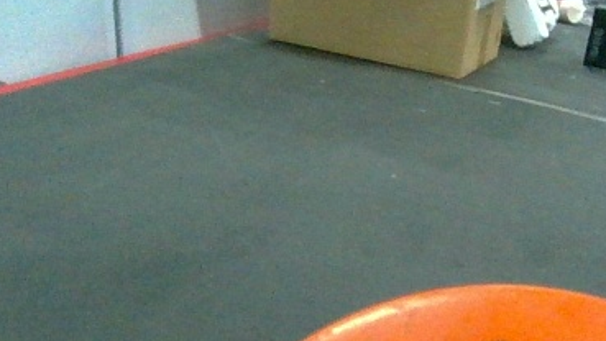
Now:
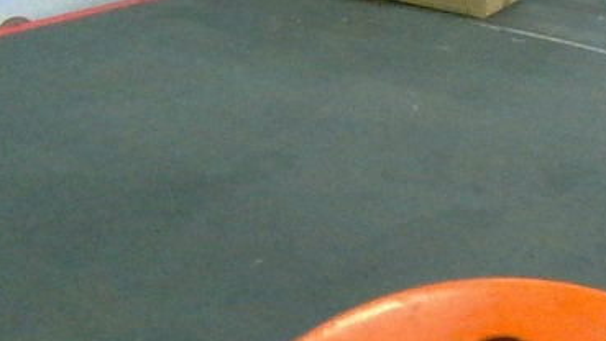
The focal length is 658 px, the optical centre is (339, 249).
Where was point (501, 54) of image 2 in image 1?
[477, 117]
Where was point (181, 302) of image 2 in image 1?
out of view
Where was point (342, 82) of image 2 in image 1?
[320, 149]
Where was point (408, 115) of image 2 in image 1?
[386, 184]
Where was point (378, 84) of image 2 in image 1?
[356, 150]
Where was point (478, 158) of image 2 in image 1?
[457, 230]
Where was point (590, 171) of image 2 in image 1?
[568, 242]
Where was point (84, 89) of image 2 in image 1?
[59, 158]
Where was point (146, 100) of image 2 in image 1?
[122, 171]
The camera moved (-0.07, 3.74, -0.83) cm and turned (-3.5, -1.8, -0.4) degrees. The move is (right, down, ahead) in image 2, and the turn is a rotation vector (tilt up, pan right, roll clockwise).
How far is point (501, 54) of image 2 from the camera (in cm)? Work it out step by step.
Match in image 1: (477, 117)
Lens distortion: small
With the camera's turn undone = (477, 117) rotated by (3.5, 1.8, 0.4) degrees = (502, 75)
Disparity in y = 75 - 54 = 21 px
Pixels from centre = 75 - 249 = -174 px
Depth = (focal length * move down - pixels from centre * move ahead) / disparity = (658 * 3.74 - (-174) * (-0.83)) / 21 = (2460.92 - 144.42) / 21 = 2316.5 / 21 = 110.3 cm
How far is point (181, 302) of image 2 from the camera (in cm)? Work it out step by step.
Match in image 1: out of view, so can't triangulate
Estimated depth ≈ 48.2 cm
